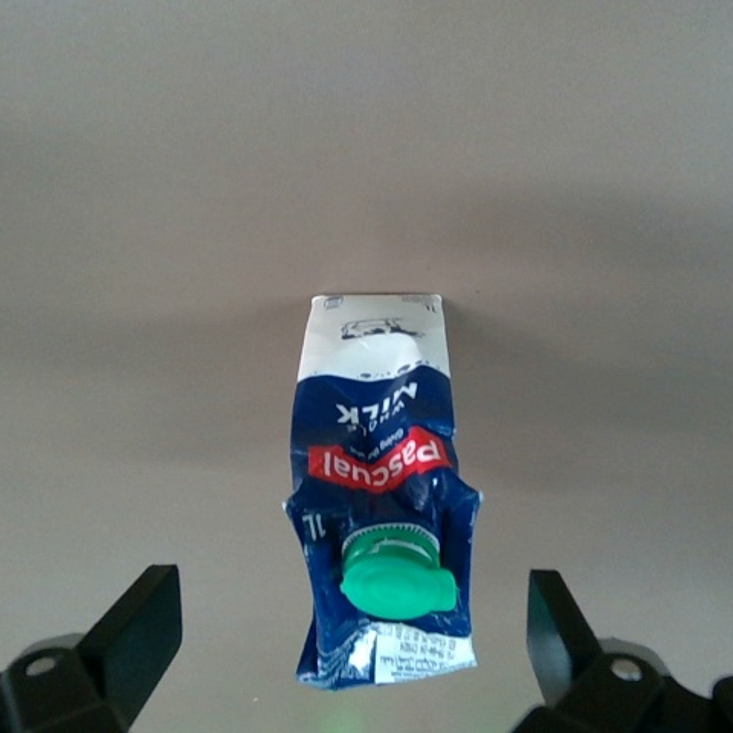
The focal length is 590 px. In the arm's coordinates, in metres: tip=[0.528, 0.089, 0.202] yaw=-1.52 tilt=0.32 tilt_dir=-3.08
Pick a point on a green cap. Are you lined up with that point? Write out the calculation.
Green cap: at (397, 581)
Where the gripper would land: (362, 549)
Offset right in the picture ≈ 0.010 m
Offset up in the picture ≈ -0.009 m
Picture right, in the arm's axes = (cos(yaw), sin(yaw)) = (cos(-1.52), sin(-1.52)) = (0.051, -0.999)
Picture up, in the arm's axes = (-sin(yaw), cos(yaw)) = (0.999, 0.051)
Move = offset right × picture right + offset up × picture up = 0.010 × (0.051, -0.999) + (-0.009) × (0.999, 0.051) = (-0.008, -0.010) m
Target = tip + move = (0.528, 0.089) + (-0.008, -0.010) = (0.520, 0.079) m
Length of the move = √((-0.008)² + (-0.010)²) = 0.013 m
Lined up (within 0.02 m)? 0.013 < 0.02, so yes
